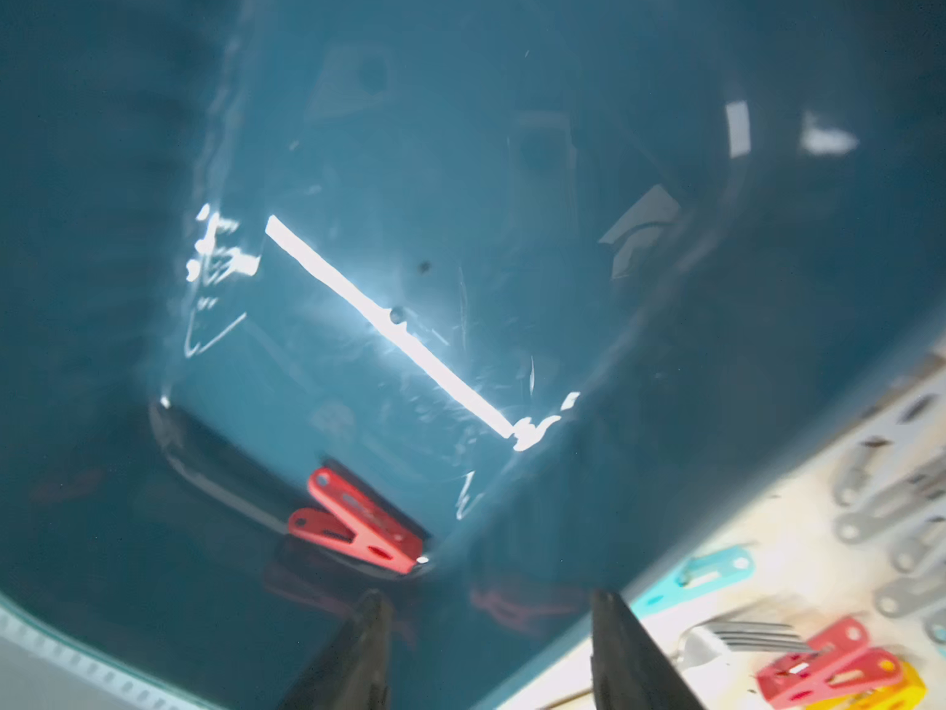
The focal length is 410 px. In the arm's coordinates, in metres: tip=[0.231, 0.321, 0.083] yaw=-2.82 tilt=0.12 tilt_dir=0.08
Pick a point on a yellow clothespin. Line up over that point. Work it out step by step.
Yellow clothespin: pixel (908, 688)
Going straight down, the gripper lands at: (515, 424)
Gap right in the picture ≈ 0.179 m
Gap up in the picture ≈ -0.118 m
Picture right, in the arm's axes = (cos(yaw), sin(yaw)) = (cos(-2.82), sin(-2.82)) = (-0.949, -0.316)
Picture up, in the arm's axes = (-sin(yaw), cos(yaw)) = (0.316, -0.949)
Move = gap right × picture right + gap up × picture up = 0.179 × (-0.949, -0.316) + (-0.118) × (0.316, -0.949) = (-0.207, 0.055) m
Target = tip + move = (0.231, 0.321) + (-0.207, 0.055) = (0.024, 0.376) m
Distance to move = √((-0.207)² + 0.055²) = 0.214 m
Lined up already (within 0.02 m)? 0.214 ≥ 0.02, so no
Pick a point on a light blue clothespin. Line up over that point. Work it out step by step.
Light blue clothespin: pixel (711, 573)
Going straight down, the gripper lands at: (515, 424)
Gap right in the picture ≈ 0.086 m
Gap up in the picture ≈ -0.069 m
Picture right, in the arm's axes = (cos(yaw), sin(yaw)) = (cos(-2.82), sin(-2.82)) = (-0.949, -0.316)
Picture up, in the arm's axes = (-sin(yaw), cos(yaw)) = (0.316, -0.949)
Move = gap right × picture right + gap up × picture up = 0.086 × (-0.949, -0.316) + (-0.069) × (0.316, -0.949) = (-0.103, 0.038) m
Target = tip + move = (0.231, 0.321) + (-0.103, 0.038) = (0.128, 0.359) m
Distance to move = √((-0.103)² + 0.038²) = 0.110 m
Lined up already (within 0.02 m)? 0.110 ≥ 0.02, so no
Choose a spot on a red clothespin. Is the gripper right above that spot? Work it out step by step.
Red clothespin: pixel (842, 667)
Going straight down, the gripper lands at: (515, 424)
Gap right in the picture ≈ 0.153 m
Gap up in the picture ≈ -0.115 m
Picture right, in the arm's axes = (cos(yaw), sin(yaw)) = (cos(-2.82), sin(-2.82)) = (-0.949, -0.316)
Picture up, in the arm's axes = (-sin(yaw), cos(yaw)) = (0.316, -0.949)
Move = gap right × picture right + gap up × picture up = 0.153 × (-0.949, -0.316) + (-0.115) × (0.316, -0.949) = (-0.182, 0.061) m
Target = tip + move = (0.231, 0.321) + (-0.182, 0.061) = (0.049, 0.382) m
Distance to move = √((-0.182)² + 0.061²) = 0.192 m
Lined up (within 0.02 m)? 0.192 ≥ 0.02, so no
